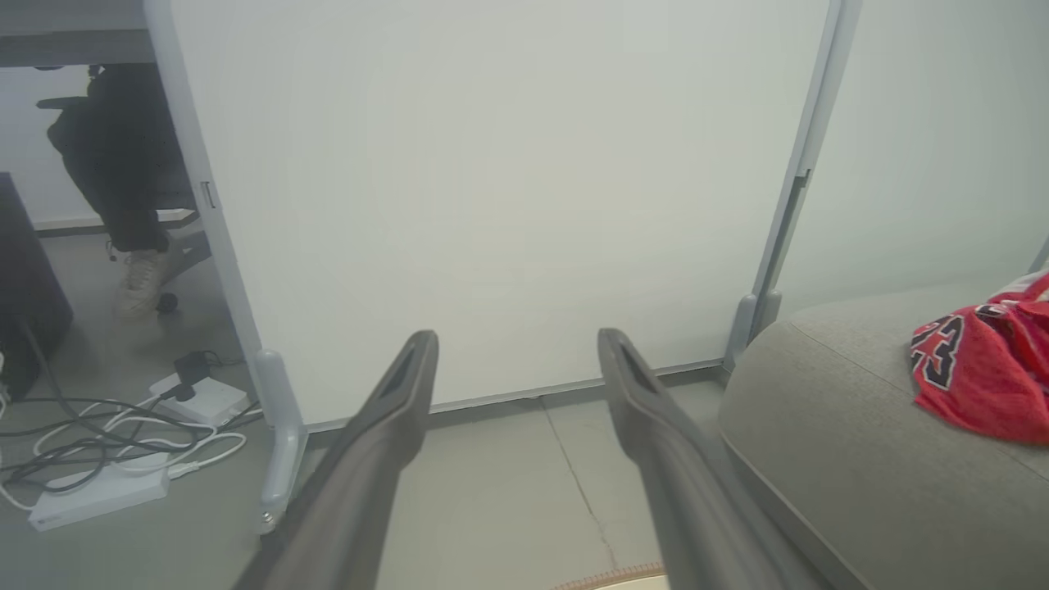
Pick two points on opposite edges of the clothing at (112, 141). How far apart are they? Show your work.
Physical size: about 46.3 cm
Edges: (95, 77), (143, 249)
Size in the image = sqrt((143 - 95)^2 + (249 - 77)^2) = 179 px
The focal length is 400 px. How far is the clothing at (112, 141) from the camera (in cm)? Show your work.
Distance = focal length * physical size / size in the image = 400 * 46.3 / 179 = 103.5 cm
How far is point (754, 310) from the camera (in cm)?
91.2
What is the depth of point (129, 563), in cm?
56.4
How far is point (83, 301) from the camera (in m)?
1.350
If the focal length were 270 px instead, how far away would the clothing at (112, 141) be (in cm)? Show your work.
Distance = focal length * physical size / size in the image = 270 * 46.3 / 179 = 69.8 cm
